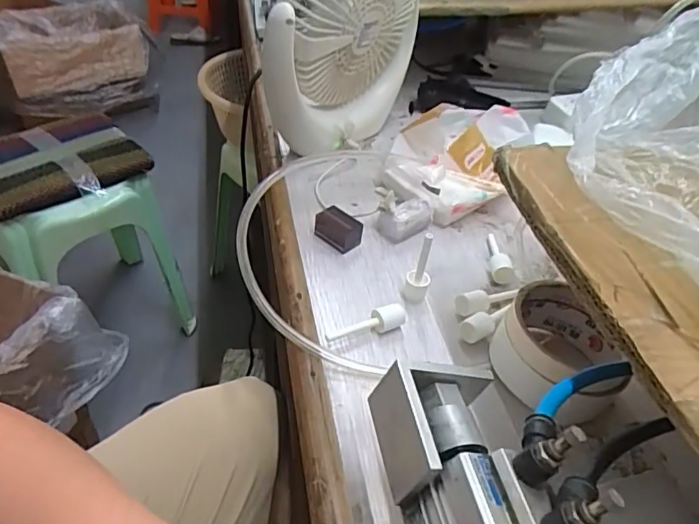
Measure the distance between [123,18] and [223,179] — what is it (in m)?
1.269

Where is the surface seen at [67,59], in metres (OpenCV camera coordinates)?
(-1.013, -0.727, 1.887)

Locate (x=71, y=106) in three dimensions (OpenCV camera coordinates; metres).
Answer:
(-1.005, -0.563, 1.897)

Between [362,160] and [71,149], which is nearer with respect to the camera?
[362,160]

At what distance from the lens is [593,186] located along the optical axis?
29.6cm

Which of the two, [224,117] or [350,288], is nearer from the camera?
[350,288]

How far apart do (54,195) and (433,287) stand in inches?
29.98

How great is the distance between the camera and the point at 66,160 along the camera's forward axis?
99.0 centimetres

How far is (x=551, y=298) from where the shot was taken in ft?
1.360

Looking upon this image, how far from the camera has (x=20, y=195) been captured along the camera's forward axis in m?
0.902

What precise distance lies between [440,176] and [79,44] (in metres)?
1.826

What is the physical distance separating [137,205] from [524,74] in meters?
0.718

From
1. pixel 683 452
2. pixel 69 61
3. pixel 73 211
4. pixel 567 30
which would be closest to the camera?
pixel 683 452

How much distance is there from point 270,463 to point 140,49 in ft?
6.184

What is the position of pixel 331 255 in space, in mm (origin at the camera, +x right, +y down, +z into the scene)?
(-16, -6, 482)

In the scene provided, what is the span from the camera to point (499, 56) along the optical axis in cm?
84.6

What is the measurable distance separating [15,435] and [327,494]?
0.563 feet

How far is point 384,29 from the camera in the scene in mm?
559

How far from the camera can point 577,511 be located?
0.696 feet

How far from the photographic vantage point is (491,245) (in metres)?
0.507

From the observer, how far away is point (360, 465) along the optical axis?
33.6 centimetres

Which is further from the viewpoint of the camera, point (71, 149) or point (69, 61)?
point (69, 61)

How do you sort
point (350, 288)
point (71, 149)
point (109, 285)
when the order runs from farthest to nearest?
1. point (109, 285)
2. point (71, 149)
3. point (350, 288)
